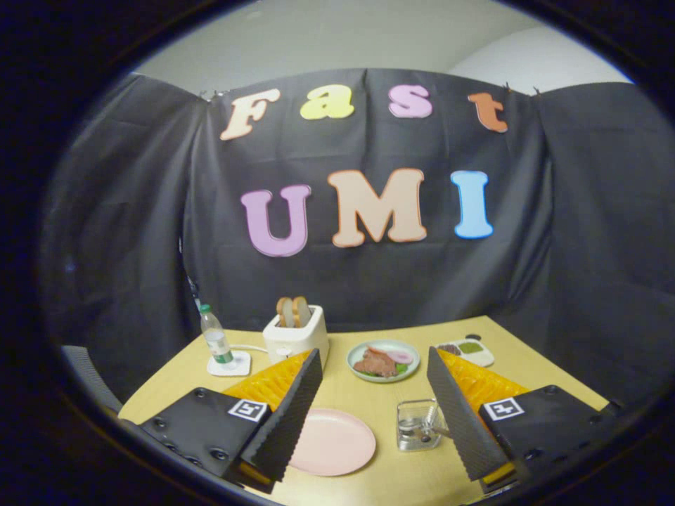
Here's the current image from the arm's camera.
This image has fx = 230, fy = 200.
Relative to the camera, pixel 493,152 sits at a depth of 73.0 cm.
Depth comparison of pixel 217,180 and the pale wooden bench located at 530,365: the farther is pixel 217,180.
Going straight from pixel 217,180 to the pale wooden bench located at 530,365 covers 136.0 cm.
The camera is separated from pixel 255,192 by 85.6 cm.
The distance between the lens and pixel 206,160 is 85.7 cm.
